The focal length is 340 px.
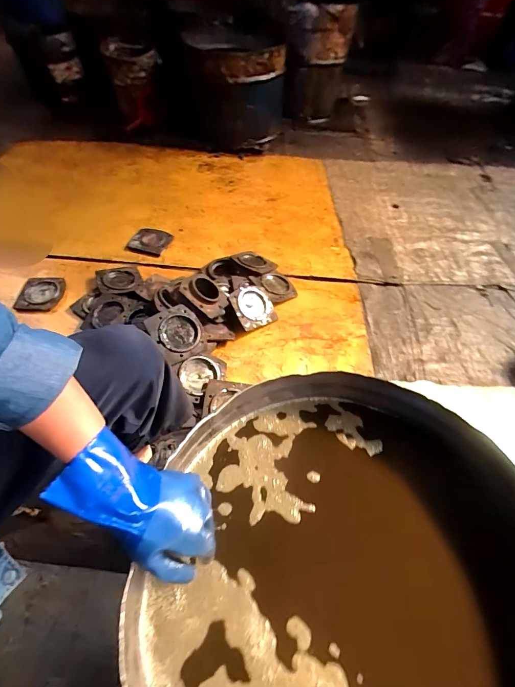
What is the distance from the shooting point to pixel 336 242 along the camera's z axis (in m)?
1.801

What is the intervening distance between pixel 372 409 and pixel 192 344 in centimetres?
61.0

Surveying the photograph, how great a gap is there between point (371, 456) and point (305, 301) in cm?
87.9

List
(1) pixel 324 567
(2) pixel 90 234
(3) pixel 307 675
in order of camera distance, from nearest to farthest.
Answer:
(3) pixel 307 675
(1) pixel 324 567
(2) pixel 90 234

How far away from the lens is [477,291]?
148.2 cm

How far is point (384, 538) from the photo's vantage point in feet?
2.023

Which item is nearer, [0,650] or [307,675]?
[307,675]

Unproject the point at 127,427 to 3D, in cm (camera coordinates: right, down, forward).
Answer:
(-20.4, 13.2, 53.2)

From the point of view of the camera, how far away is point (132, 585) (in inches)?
19.04

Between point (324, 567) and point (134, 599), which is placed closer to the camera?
point (134, 599)

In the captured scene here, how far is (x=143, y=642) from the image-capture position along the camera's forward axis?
44.8 centimetres

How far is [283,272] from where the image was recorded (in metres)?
1.569

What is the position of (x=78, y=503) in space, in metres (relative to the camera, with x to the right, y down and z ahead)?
(-0.198, 0.177, 0.374)

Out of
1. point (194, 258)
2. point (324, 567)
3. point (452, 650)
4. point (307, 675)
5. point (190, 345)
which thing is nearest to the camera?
point (307, 675)

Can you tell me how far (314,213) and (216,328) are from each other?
1292 mm

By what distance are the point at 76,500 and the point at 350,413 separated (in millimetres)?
481

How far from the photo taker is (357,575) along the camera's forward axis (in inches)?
24.27

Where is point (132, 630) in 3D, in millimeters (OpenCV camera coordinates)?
(-168, 385, 455)

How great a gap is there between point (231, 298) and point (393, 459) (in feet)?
2.702

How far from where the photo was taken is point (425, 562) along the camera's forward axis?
581 mm

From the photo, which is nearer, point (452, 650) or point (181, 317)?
point (452, 650)

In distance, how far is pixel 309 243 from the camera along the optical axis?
5.946ft

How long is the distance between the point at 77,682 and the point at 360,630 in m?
0.530
